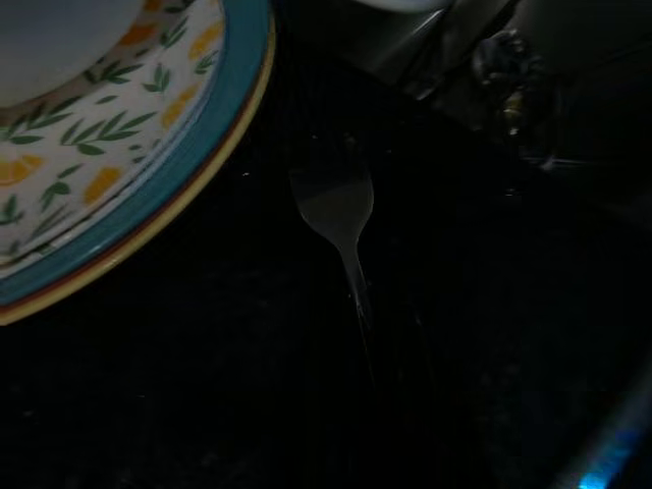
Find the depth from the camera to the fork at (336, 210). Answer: The z-distance from the camera to the fork at (336, 210) is 4.6 in.
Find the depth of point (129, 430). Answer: The z-distance from the camera to point (129, 430) is 4.4 in.
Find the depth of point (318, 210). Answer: The z-distance from the camera to point (318, 210) is 4.7 in.
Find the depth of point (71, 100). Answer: The z-distance from the camera to point (71, 100) is 6.1 in.
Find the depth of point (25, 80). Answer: The z-distance from the camera to point (25, 80) is 5.8 in.
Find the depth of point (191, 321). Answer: The z-distance from the camera to point (191, 321) is 4.5 in.
